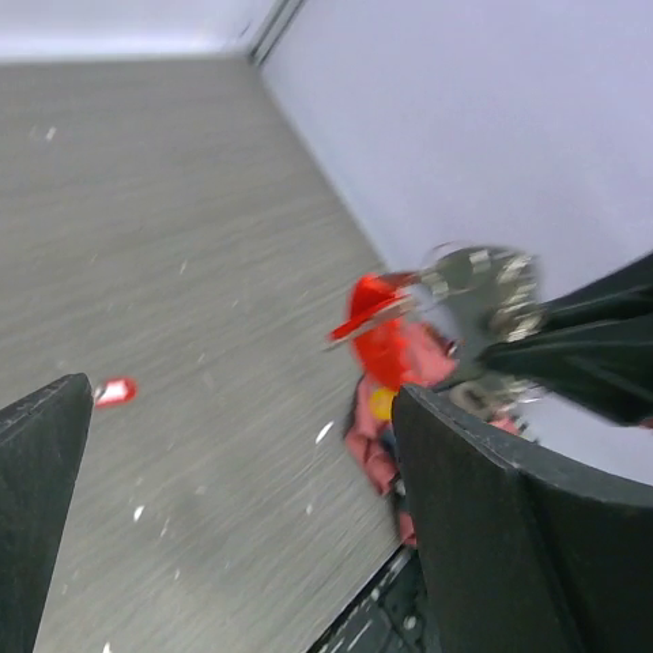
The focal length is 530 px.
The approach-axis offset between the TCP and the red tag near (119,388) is 19.5 cm.
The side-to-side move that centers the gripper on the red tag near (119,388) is 12.1 cm to the left.
